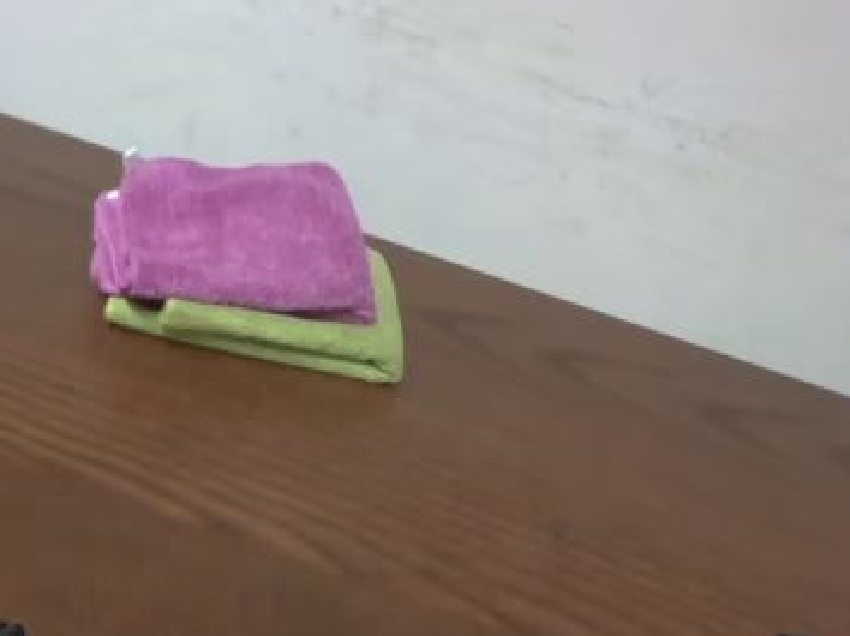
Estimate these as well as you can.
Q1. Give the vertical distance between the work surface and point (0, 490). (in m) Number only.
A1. 0.000

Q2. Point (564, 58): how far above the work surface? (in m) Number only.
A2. 0.164

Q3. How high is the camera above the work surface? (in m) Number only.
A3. 0.244

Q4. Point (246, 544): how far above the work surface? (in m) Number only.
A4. 0.000

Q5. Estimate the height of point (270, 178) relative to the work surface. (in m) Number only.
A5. 0.071

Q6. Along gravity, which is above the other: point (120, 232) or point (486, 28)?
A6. point (486, 28)

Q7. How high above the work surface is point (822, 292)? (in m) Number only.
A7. 0.064

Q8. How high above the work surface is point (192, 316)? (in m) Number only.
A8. 0.026

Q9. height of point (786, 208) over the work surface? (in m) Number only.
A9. 0.115

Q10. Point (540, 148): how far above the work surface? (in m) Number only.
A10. 0.098

